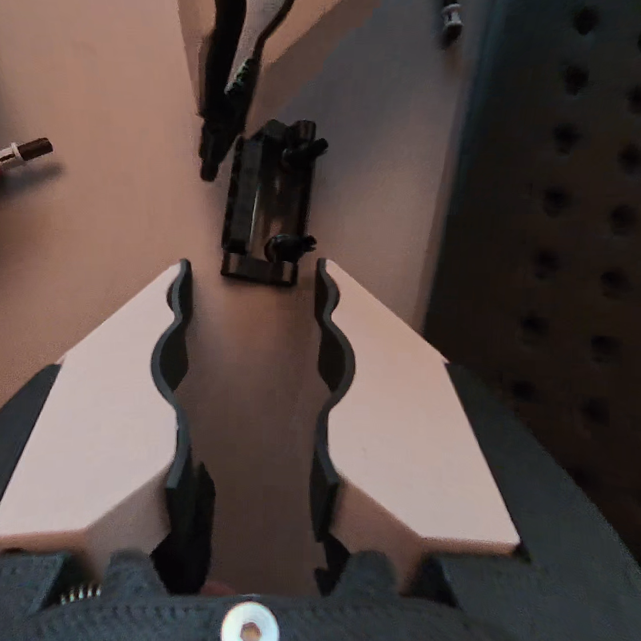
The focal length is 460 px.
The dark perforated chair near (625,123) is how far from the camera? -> 17.0 cm
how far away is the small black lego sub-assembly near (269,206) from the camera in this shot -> 15.8 cm
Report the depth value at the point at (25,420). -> 7.3 cm
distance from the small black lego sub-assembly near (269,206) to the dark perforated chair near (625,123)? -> 12.1 cm
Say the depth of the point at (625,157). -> 16.9 cm
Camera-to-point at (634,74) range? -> 17.3 cm
